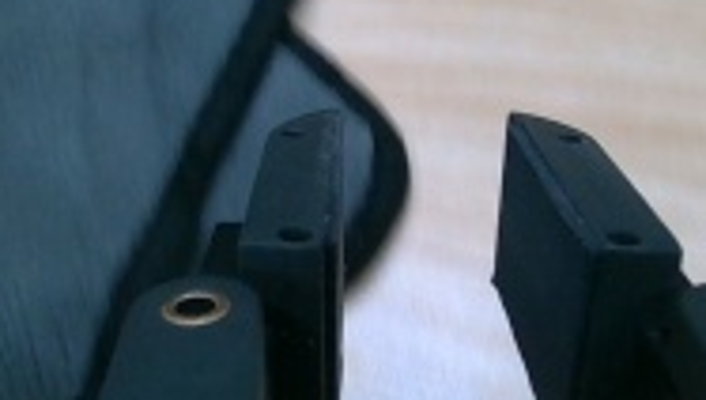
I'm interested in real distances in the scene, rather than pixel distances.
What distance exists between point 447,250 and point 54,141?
96 millimetres

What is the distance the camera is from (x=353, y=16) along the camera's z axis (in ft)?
0.726

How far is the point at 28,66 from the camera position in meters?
0.206

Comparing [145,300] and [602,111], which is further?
[602,111]

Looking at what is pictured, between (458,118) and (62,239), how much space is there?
0.095m

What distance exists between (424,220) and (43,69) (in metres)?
0.104

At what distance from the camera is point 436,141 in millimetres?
195

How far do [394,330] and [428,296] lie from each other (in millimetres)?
11

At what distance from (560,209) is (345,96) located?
4.94 inches

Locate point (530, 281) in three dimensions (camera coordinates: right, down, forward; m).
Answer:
(0.020, 0.009, 0.091)

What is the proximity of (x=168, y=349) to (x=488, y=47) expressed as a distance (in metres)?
0.165

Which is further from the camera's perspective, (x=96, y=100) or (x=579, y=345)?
(x=96, y=100)

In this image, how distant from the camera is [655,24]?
22.0cm

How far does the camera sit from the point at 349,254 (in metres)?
0.176

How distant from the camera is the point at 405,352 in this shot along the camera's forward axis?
0.536 feet

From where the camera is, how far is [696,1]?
0.740 feet

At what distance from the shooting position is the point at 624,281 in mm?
75

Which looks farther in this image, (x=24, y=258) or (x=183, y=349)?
(x=24, y=258)

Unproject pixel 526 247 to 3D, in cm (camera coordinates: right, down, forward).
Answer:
(2.0, 0.5, 9.3)

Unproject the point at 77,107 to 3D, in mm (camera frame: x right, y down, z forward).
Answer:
(-67, -23, 200)

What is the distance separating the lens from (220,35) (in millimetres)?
216
